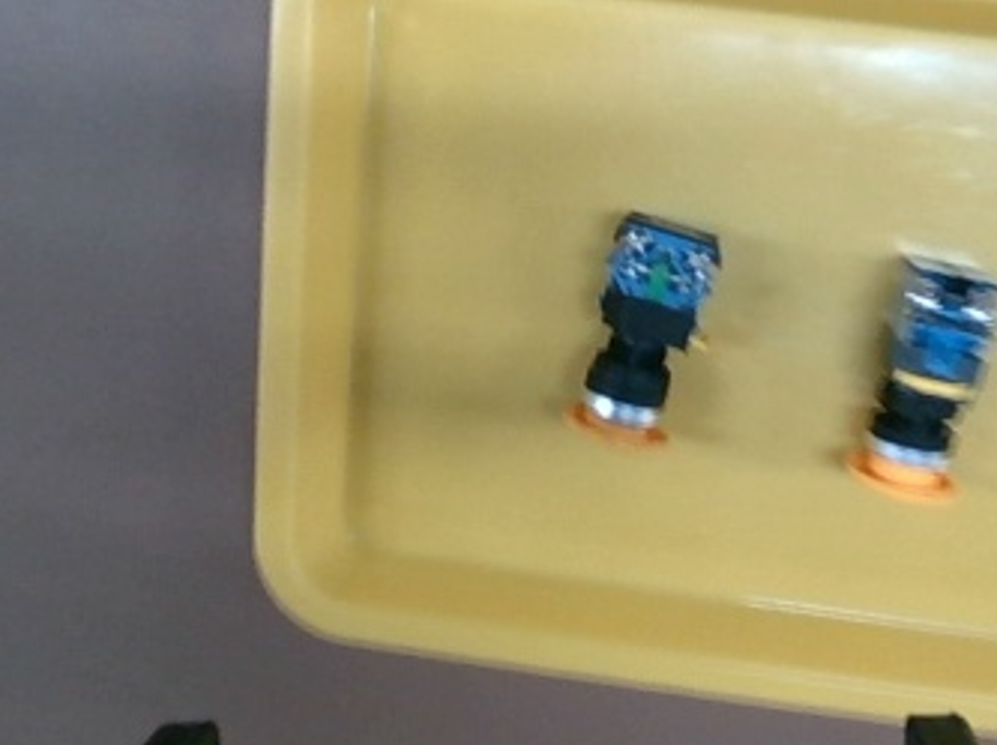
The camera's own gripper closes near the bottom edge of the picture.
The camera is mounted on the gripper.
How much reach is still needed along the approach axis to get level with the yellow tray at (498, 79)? Roughly 25.5 cm.
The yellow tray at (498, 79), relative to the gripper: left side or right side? The answer is left.
